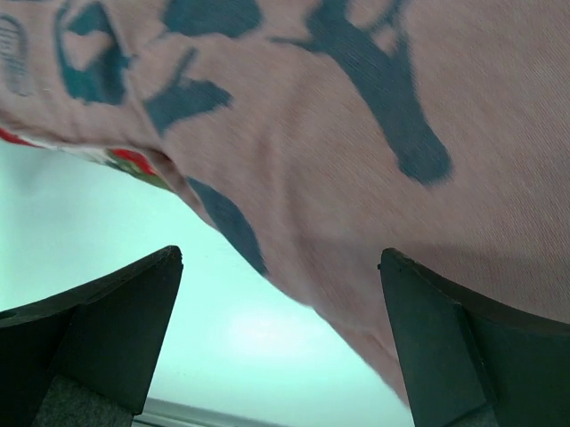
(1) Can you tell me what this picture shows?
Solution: A dusty pink cloth with blue-grey shapes lies over a pale, shiny surface, with a little red and green showing beneath its edge and two dark gripper fingers at the bottom.
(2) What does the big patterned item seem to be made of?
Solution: It seems to be made of soft fabric.
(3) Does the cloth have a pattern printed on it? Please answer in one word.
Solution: Yes
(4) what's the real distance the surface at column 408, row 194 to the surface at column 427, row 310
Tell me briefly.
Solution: Best guess: 10.9 cm.
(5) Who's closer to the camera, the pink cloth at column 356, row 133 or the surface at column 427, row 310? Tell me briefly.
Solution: It looks like the surface at column 427, row 310 is nearer.
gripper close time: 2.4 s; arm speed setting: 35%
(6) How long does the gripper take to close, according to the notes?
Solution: 2.4 seconds
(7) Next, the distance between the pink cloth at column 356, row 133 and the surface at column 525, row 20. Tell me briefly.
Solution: Around 9.8 cm.
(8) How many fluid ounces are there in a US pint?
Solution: There are 16 fluid ounces in a US pint.
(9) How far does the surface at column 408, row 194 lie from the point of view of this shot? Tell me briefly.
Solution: Looks like 19.7 cm.
